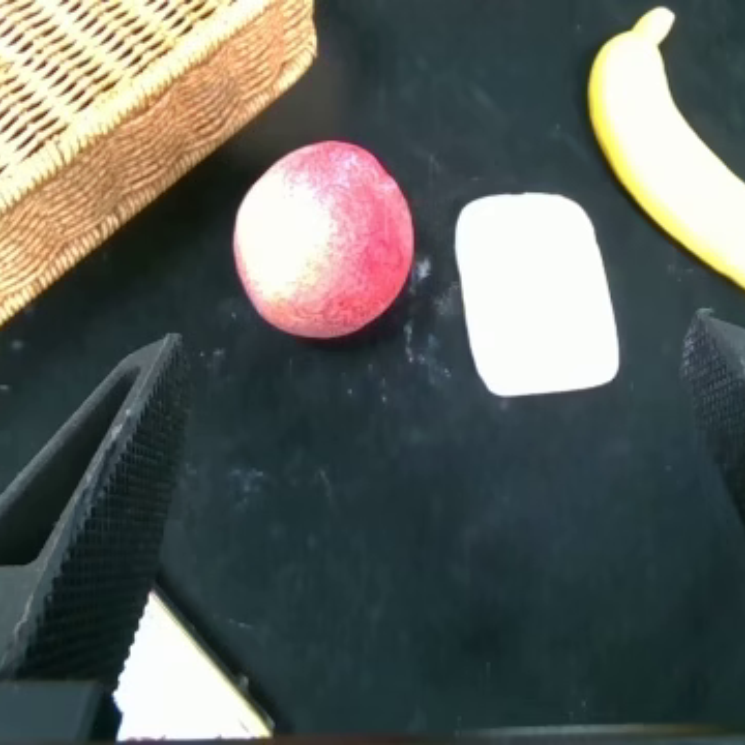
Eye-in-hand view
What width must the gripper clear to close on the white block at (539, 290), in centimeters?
6.4 cm.
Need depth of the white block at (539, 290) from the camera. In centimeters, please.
28.5 cm.
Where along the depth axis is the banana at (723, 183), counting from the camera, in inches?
11.4 in.
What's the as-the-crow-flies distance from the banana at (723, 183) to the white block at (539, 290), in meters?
0.094 m.
